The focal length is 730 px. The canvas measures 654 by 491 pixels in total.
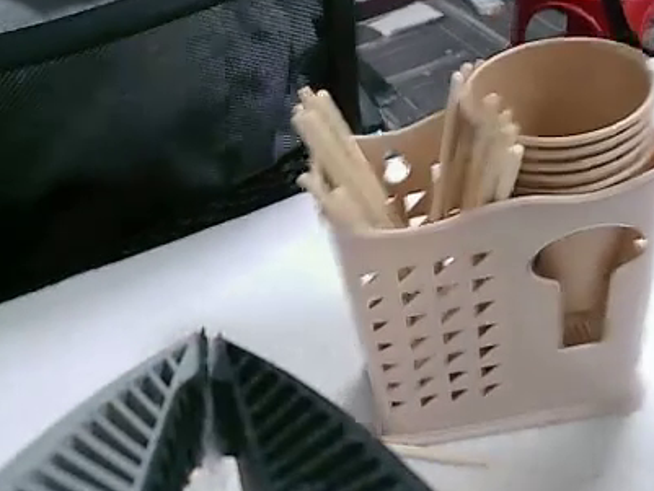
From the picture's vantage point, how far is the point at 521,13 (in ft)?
5.018

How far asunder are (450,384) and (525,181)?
120mm

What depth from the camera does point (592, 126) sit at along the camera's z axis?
1.091ft

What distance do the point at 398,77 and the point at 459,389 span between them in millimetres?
1621

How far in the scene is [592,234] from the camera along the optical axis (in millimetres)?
325

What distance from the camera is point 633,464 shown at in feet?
1.202

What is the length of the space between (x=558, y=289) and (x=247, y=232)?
268mm

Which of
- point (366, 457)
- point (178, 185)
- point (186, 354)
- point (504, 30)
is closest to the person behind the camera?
point (366, 457)

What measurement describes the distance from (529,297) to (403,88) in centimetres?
159.0

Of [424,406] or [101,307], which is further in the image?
[101,307]

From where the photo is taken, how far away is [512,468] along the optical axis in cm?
37.5

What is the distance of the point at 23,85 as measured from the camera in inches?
23.22

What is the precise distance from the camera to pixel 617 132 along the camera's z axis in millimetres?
284

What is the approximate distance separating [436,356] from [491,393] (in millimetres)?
44

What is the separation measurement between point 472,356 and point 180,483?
0.271m

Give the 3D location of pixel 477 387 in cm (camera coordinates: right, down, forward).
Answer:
(7.4, 7.0, 37.8)

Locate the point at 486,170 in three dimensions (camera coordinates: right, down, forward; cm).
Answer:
(6.2, -2.9, 29.3)

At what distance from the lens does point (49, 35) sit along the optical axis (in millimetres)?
545

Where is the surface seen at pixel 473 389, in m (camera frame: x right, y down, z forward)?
(0.072, 0.071, 0.379)

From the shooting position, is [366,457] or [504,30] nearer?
[366,457]

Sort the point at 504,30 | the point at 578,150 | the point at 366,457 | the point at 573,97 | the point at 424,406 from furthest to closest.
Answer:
the point at 504,30 > the point at 424,406 > the point at 573,97 > the point at 578,150 > the point at 366,457

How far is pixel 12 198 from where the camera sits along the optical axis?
67.3 cm

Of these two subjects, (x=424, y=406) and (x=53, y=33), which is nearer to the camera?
(x=424, y=406)
